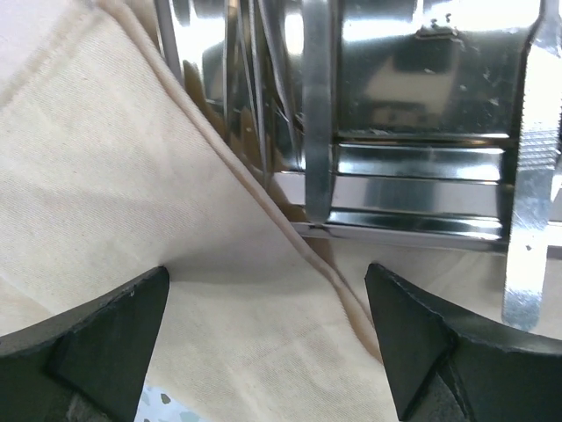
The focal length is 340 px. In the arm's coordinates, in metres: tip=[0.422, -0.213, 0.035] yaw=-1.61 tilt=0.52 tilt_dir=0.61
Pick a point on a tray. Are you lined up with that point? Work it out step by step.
Tray: at (421, 106)
Going straight down, the gripper lands at: (270, 266)
Gap right in the image ≈ 0.052 m
Gap up in the image ≈ 0.069 m
Image right, in the arm's axes = (cos(yaw), sin(yaw)) = (cos(-1.61), sin(-1.61)) = (-0.039, -0.999)
Image up, in the arm's axes = (-sin(yaw), cos(yaw)) = (0.999, -0.039)
Move = gap right × image right + gap up × image up = 0.052 × (-0.039, -0.999) + 0.069 × (0.999, -0.039) = (0.067, -0.055) m
Target = tip + move = (0.422, -0.213) + (0.067, -0.055) = (0.489, -0.268) m
Distance to move = √(0.067² + (-0.055)²) = 0.087 m
Lined up (within 0.02 m)? 0.087 ≥ 0.02, so no
